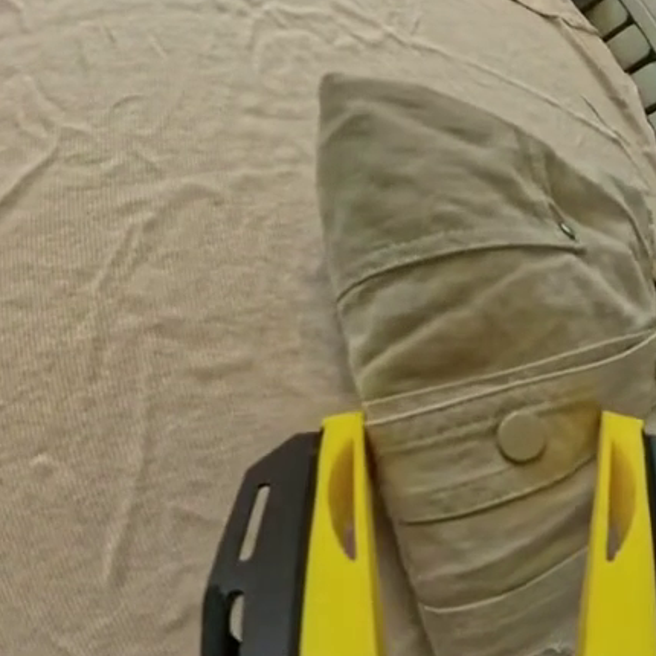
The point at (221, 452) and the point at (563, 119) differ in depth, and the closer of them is the point at (221, 452).
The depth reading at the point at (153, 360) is 17.3 centimeters.
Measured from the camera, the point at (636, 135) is 51.7 centimeters away.
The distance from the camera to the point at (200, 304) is 18.8 centimeters.
